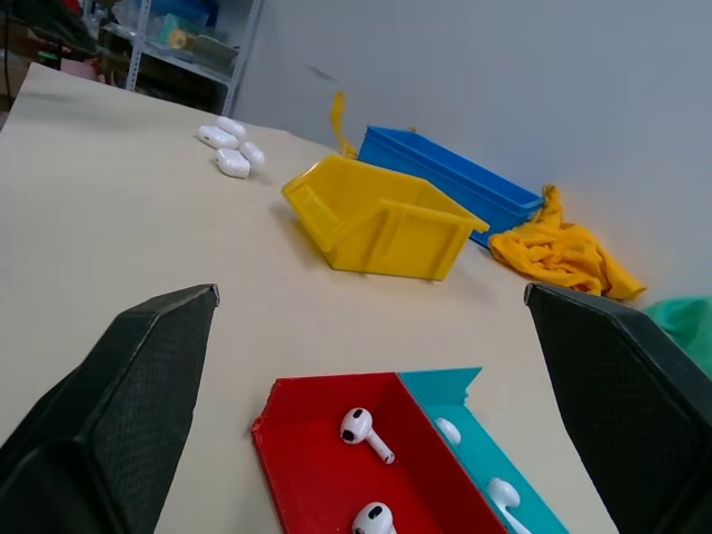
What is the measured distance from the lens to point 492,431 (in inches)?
11.16

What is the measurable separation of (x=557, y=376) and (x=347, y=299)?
285 mm

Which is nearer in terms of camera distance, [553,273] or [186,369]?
[186,369]

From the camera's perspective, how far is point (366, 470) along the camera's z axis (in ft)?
0.712

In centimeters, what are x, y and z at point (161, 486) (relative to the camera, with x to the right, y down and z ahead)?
(-3.1, 3.5, 7.0)

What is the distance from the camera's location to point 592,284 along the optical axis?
2.140 ft

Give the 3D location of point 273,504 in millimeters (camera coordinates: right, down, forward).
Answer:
(-34, 100, 185)

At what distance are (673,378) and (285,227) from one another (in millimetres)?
410

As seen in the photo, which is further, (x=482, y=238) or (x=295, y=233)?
(x=482, y=238)

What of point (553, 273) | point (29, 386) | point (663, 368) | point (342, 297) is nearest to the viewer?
point (663, 368)

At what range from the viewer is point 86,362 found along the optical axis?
2.44 inches

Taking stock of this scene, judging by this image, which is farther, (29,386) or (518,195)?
(518,195)

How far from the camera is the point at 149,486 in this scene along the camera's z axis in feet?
0.216

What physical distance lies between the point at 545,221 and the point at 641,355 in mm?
762

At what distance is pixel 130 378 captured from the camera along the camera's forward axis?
62 mm

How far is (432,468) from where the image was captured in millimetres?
211

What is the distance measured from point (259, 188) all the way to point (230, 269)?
0.210 metres

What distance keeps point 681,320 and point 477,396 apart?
37.7cm

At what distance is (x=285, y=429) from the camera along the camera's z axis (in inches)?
8.64

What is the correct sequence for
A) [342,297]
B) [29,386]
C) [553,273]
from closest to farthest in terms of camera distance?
[29,386], [342,297], [553,273]

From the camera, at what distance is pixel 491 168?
3.037ft

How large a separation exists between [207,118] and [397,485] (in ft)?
2.165

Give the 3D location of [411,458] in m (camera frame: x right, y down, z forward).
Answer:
(0.029, 0.096, 0.221)
